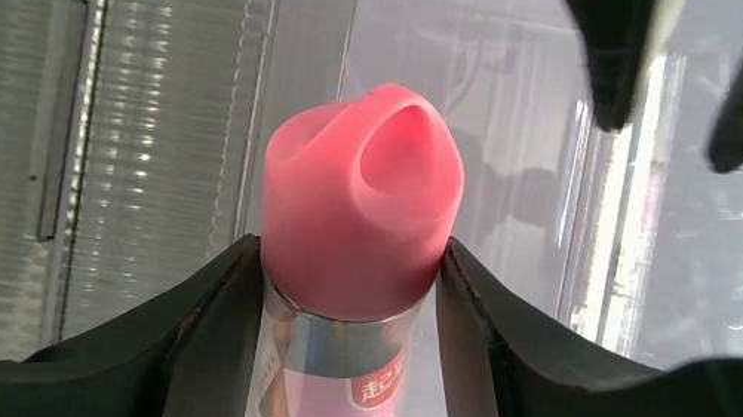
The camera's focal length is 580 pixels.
**Tell me the distance between the camera and the pink cap seen at (362,172). Give it in centimeters. Leave out the unit.**
11.6

**Set the gripper width for the pink cap seen at (362,172): how wide is it (centimeters)? Leave out the unit.**
4.0

